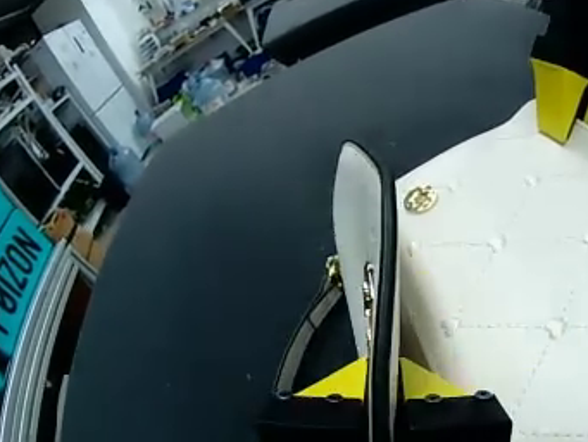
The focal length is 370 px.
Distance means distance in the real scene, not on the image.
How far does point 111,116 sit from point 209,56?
4.722ft

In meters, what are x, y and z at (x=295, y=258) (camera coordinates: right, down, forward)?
(0.001, 0.026, 0.262)

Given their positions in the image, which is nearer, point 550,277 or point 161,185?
point 550,277

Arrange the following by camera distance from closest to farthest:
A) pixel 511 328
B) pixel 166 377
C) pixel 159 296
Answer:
pixel 511 328
pixel 166 377
pixel 159 296

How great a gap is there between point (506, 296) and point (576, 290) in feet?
0.093

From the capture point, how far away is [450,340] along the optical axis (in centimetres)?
12.5

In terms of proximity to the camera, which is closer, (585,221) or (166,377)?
(585,221)

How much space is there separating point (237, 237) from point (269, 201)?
4.4 centimetres

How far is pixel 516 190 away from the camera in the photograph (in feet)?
0.472

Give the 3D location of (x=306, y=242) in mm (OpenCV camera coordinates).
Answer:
(9, 16, 268)

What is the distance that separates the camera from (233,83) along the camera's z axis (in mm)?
3872

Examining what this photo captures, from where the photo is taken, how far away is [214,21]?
4.058m

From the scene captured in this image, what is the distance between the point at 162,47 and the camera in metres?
4.225

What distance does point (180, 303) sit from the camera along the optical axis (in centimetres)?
30.6

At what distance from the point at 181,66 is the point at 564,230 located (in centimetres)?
487.3

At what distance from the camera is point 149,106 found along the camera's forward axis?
13.928 ft

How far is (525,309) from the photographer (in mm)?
111

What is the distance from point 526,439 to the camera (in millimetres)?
85

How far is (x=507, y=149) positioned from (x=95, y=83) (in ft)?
14.621

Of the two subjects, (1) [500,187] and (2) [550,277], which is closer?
(2) [550,277]

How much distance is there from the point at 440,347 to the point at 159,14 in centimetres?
529.7

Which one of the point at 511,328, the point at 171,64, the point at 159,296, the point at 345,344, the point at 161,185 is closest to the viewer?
the point at 511,328

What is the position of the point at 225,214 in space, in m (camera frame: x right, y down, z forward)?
(-0.070, -0.006, 0.362)
